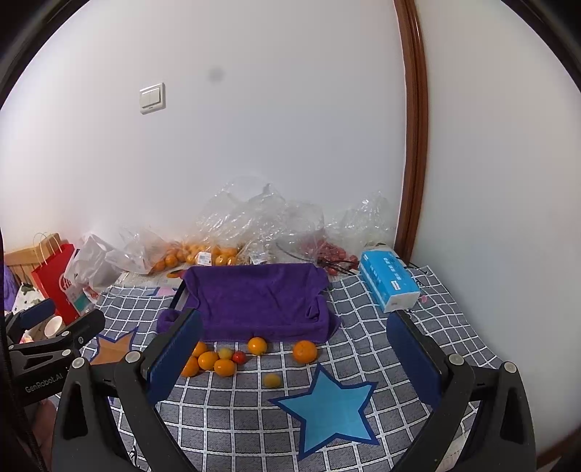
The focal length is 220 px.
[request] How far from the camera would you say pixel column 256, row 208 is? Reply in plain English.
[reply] About 61.1 cm from the camera.
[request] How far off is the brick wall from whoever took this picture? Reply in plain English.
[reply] I'd need a view that shows the brick wall, and this one doesn't.
